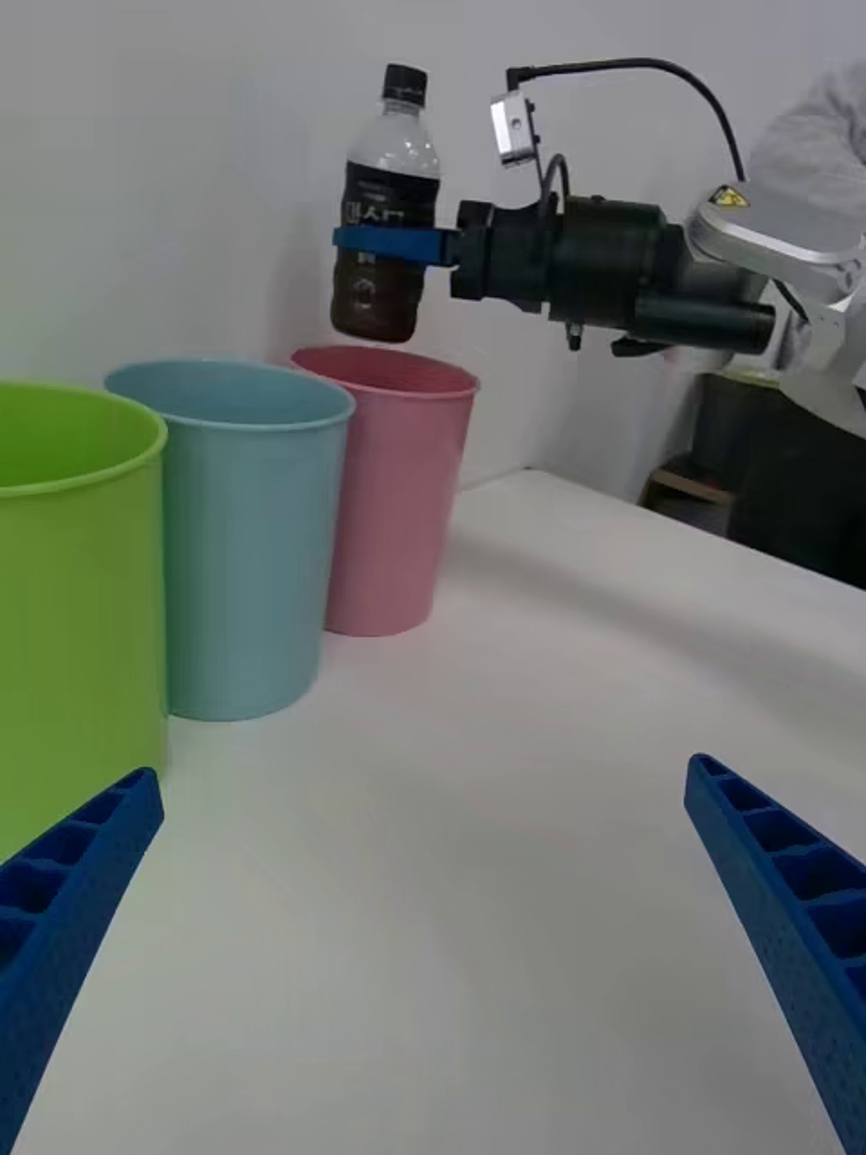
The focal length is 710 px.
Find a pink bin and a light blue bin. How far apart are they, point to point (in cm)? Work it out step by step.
Pink bin: at (399, 489), depth ~ 52.0 cm
Light blue bin: at (237, 533), depth ~ 39.6 cm
Gap across the image ~ 9.4 cm
Depth gap = 52.0 - 39.6 = 12.4 cm
Straight-line distance = sqrt(gap across the image**2 + depth gap**2) = sqrt(9.4**2 + 12.4**2) = 15.6 cm
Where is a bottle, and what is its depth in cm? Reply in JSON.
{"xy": [383, 208], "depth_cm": 45.9}
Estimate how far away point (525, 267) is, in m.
0.425
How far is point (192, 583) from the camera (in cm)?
40.9
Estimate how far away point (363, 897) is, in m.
0.360
